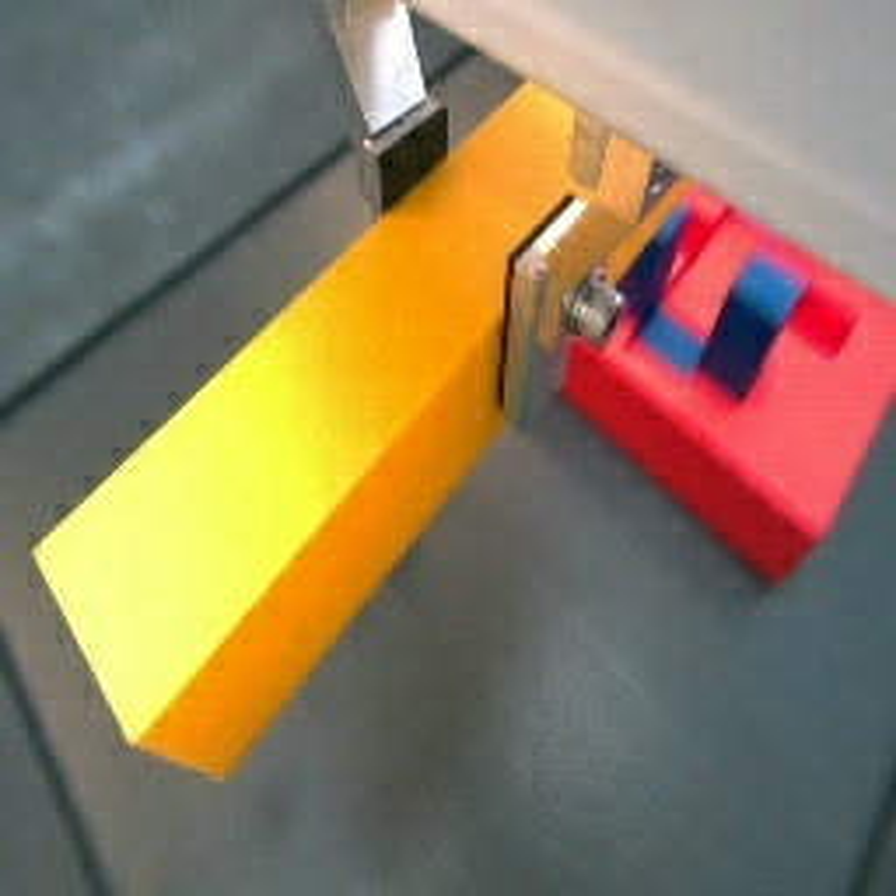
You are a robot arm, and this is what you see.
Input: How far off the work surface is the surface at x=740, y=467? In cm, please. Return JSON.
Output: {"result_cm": 5.4}
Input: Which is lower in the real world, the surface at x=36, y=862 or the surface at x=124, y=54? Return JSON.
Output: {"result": "surface at x=36, y=862"}
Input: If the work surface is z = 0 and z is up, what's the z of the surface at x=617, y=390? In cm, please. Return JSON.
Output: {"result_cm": 4.1}
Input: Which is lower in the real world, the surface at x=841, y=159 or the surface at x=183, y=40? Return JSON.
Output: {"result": "surface at x=183, y=40"}
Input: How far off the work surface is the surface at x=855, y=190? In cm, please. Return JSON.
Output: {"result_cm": 28.9}
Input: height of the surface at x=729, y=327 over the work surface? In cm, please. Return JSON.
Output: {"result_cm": 9.0}
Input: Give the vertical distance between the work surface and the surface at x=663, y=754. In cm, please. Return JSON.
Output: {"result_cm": 0.0}
